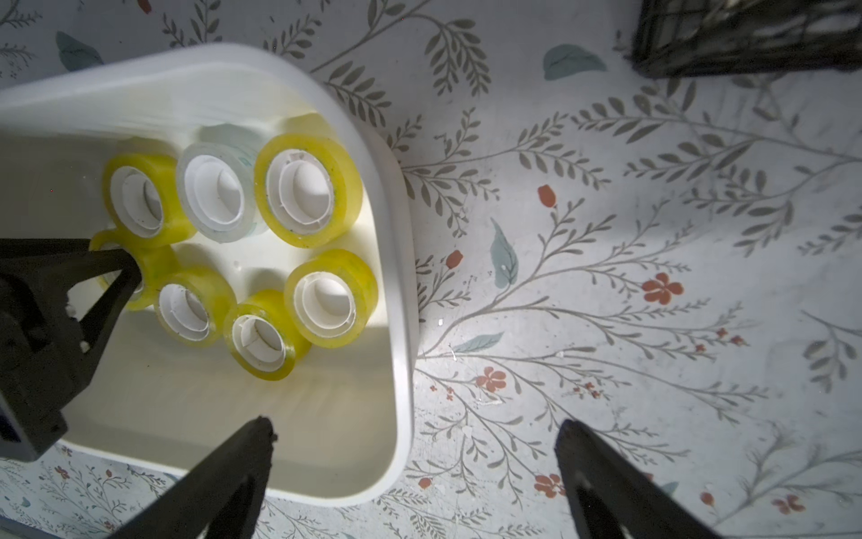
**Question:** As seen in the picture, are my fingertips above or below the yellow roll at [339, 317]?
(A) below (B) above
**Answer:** (A)

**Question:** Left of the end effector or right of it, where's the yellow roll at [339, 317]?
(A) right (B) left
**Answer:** (B)

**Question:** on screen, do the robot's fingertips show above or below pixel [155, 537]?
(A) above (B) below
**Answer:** (A)

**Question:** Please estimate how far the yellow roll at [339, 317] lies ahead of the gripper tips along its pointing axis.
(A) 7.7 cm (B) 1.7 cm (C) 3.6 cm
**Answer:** (A)

